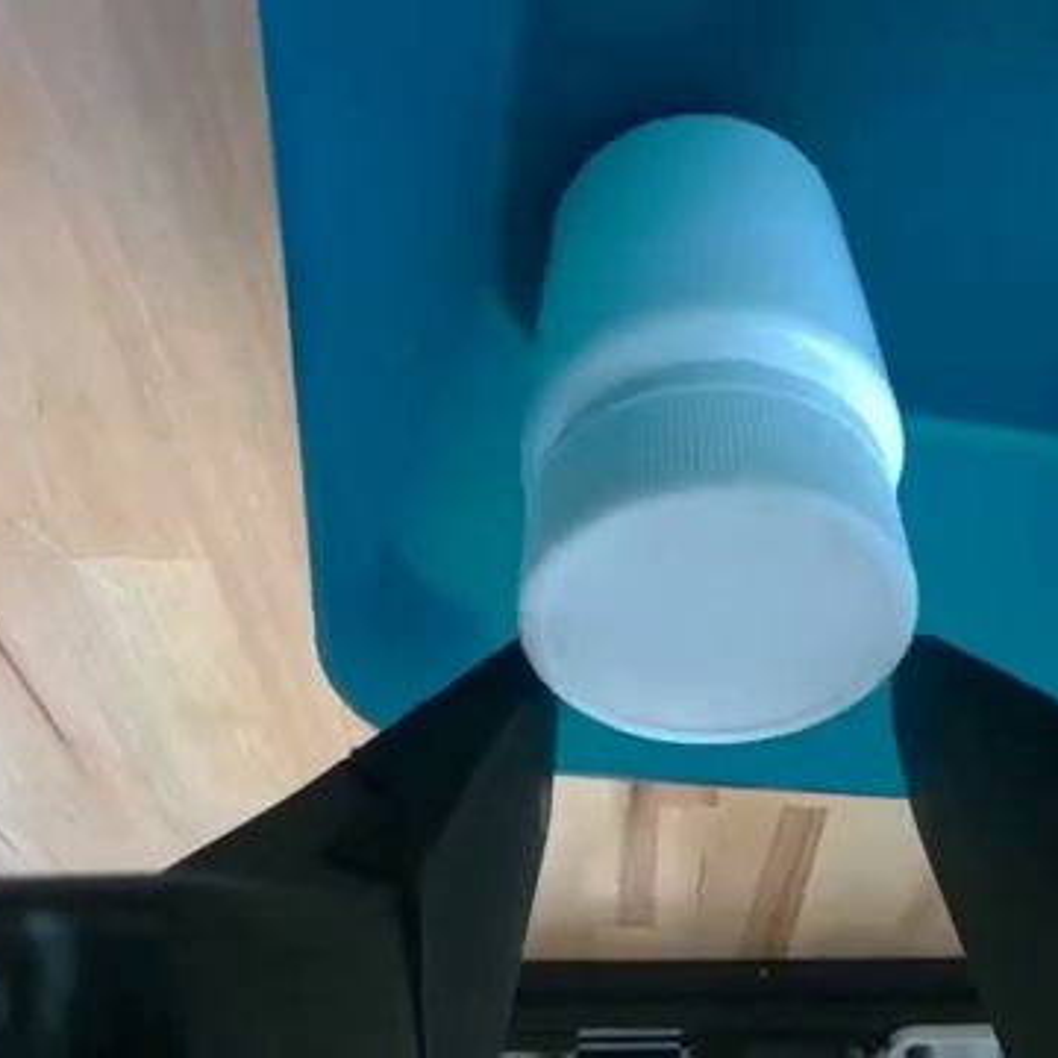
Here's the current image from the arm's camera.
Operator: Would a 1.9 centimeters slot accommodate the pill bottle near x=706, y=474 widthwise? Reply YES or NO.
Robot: NO
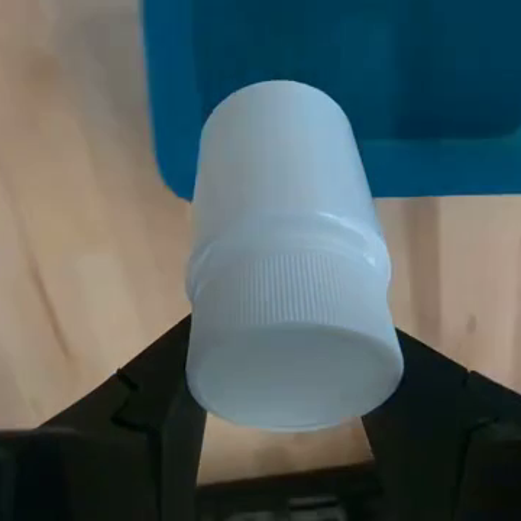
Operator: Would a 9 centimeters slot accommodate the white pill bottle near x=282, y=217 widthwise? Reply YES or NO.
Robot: YES
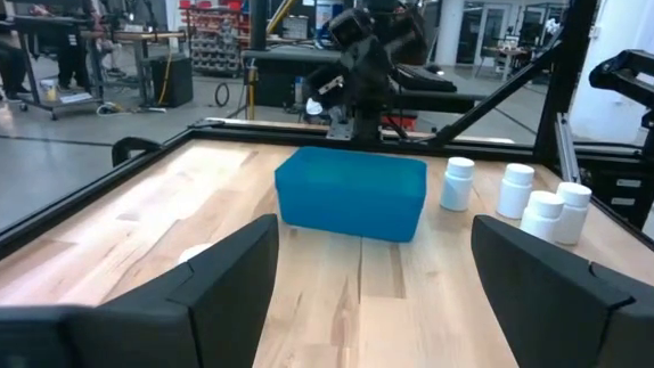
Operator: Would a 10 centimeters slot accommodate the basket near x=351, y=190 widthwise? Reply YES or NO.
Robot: NO
